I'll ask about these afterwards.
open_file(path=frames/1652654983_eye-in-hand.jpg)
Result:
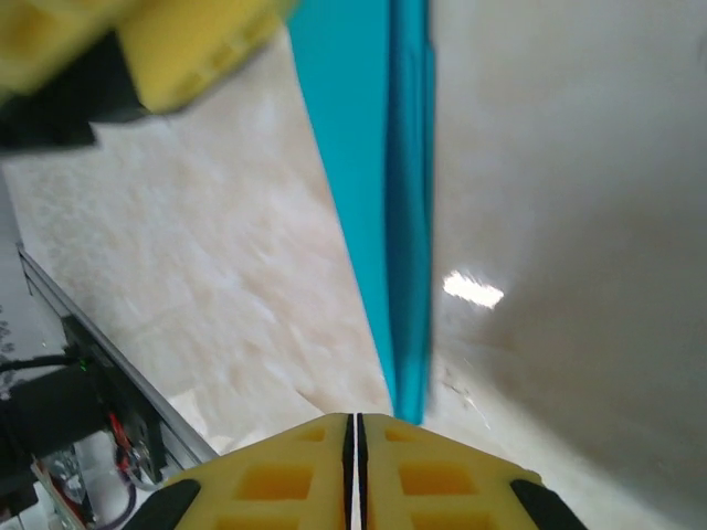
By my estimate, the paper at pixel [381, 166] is 0.105 m from the camera.
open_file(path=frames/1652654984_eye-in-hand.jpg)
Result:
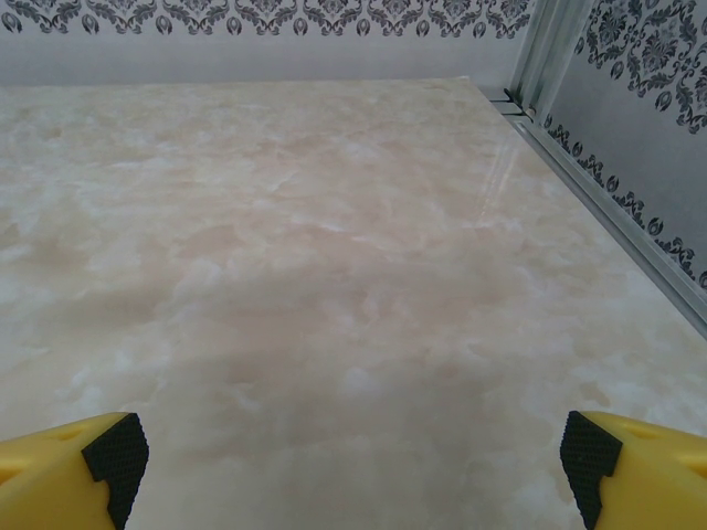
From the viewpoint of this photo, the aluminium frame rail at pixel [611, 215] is 0.330 m away.
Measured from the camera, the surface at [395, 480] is 0.169 m away.
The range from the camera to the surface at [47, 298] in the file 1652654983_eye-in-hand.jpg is 0.514 m.
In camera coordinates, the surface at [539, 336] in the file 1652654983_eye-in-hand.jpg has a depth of 0.090 m.
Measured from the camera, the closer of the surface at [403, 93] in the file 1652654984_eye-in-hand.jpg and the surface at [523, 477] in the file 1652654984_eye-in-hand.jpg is the surface at [523, 477] in the file 1652654984_eye-in-hand.jpg.
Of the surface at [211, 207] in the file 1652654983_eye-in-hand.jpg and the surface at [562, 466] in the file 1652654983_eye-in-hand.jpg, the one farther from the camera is the surface at [211, 207] in the file 1652654983_eye-in-hand.jpg.
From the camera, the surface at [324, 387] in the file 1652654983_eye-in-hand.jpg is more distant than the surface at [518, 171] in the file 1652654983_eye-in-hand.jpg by 0.067 m.
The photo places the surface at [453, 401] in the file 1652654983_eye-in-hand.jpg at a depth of 0.111 m.
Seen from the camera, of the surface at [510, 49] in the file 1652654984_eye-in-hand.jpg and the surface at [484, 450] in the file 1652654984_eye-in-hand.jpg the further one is the surface at [510, 49] in the file 1652654984_eye-in-hand.jpg.
